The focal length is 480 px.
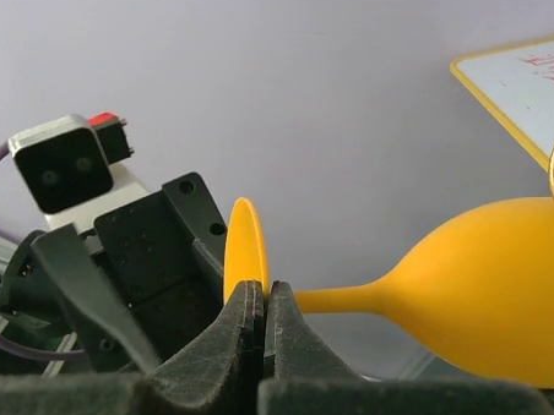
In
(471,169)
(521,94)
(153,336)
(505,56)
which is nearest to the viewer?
(153,336)

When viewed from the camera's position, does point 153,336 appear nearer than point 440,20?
Yes

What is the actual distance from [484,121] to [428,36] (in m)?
0.134

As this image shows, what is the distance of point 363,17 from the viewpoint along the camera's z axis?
1.803 ft

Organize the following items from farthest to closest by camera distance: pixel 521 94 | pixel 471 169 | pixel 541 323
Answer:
1. pixel 471 169
2. pixel 521 94
3. pixel 541 323

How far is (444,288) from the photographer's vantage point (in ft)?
0.535

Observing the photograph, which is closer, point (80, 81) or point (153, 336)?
point (153, 336)

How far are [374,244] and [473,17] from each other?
0.323m

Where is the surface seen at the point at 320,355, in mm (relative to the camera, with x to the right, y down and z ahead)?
(8, 27, 85)

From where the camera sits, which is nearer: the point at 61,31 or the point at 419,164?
the point at 61,31

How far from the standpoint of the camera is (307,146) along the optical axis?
2.070ft

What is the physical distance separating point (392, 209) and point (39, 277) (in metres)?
0.489

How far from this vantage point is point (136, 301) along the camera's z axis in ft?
0.759

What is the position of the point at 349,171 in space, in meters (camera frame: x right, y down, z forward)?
(0.098, -0.047, 0.647)

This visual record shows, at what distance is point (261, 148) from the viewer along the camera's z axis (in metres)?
0.636

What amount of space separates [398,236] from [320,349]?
2.073 feet

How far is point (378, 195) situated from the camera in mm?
663

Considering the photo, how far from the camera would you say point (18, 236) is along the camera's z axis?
72.7cm

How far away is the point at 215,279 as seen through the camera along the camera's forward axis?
22.1 cm

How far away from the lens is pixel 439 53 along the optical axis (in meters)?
0.565

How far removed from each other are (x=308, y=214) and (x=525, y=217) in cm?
51.4

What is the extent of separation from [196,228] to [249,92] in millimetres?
397

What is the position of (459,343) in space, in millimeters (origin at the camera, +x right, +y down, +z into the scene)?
(62, 47, 161)
